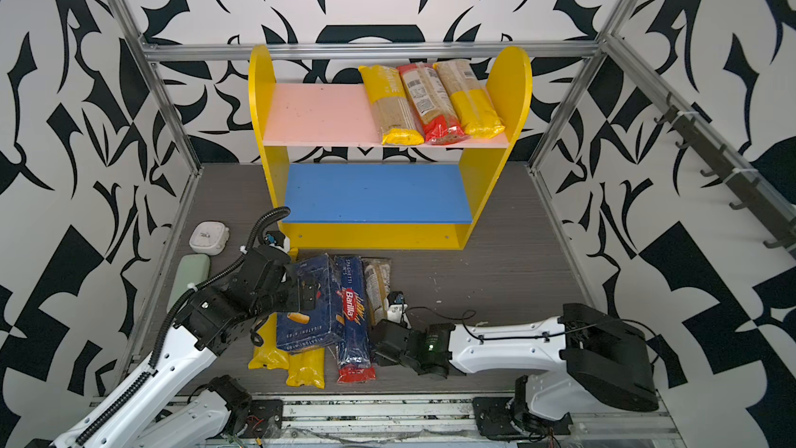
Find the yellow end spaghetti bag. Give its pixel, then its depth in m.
(478, 113), 0.719 m
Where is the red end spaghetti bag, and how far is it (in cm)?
(432, 104), 72.9 cm
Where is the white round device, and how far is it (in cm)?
(207, 237), 100.1 cm
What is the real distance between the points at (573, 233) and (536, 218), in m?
0.108
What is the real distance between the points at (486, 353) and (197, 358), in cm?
40.3
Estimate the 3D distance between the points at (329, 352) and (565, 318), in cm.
53.7
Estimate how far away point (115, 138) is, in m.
0.865
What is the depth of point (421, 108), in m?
0.730
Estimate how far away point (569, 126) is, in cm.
110.1
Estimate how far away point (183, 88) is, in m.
1.043
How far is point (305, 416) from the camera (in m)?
0.766
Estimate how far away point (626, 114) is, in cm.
88.0
